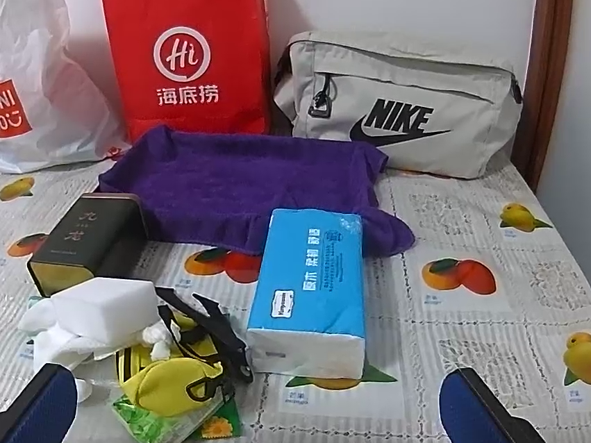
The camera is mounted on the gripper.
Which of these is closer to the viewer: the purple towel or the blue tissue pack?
The blue tissue pack.
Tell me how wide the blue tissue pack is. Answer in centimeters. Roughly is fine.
8cm.
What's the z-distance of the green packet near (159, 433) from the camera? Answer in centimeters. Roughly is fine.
27cm.
